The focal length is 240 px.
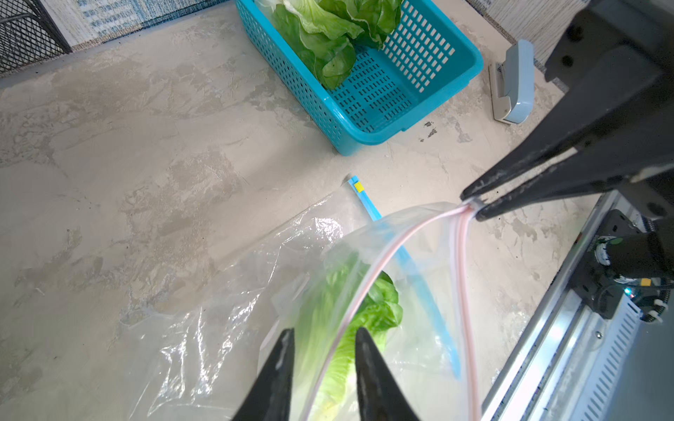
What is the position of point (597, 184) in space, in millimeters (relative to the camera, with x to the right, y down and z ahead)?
(123, -8, 106)

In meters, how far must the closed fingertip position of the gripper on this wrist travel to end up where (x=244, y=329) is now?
0.220

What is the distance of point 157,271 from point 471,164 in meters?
0.492

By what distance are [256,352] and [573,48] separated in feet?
1.129

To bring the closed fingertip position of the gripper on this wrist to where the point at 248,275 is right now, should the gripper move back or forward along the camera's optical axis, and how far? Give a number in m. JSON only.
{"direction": "forward", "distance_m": 0.197}

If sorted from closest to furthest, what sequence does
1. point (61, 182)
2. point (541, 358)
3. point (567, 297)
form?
point (61, 182)
point (541, 358)
point (567, 297)

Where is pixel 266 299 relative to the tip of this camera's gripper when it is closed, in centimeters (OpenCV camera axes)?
(-7.2, 5.8, 19.3)

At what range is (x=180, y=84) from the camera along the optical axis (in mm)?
360

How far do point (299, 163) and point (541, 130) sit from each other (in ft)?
0.911

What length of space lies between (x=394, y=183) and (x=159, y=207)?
329 mm

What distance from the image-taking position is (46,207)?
0.276 meters

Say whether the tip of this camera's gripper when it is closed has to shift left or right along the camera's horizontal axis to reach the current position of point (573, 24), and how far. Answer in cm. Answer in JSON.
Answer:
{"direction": "right", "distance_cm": 12.3}

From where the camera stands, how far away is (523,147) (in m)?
0.123

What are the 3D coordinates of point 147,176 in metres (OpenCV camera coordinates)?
(-0.233, -0.033, 0.308)

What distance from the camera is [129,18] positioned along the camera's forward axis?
38.0 cm

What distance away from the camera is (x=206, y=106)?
35.5 centimetres

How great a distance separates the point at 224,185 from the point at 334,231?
0.162 metres

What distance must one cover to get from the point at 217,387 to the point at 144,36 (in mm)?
483

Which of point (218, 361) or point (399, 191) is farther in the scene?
point (399, 191)

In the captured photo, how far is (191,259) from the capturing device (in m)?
0.287

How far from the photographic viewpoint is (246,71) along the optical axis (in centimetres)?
38.8

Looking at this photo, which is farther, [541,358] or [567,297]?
[567,297]

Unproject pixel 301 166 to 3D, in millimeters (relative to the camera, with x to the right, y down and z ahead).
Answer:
(-37, -53, 352)

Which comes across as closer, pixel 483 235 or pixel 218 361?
pixel 218 361

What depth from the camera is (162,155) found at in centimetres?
32.0

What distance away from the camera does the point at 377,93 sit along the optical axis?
419 mm

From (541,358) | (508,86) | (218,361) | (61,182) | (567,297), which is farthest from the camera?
(508,86)
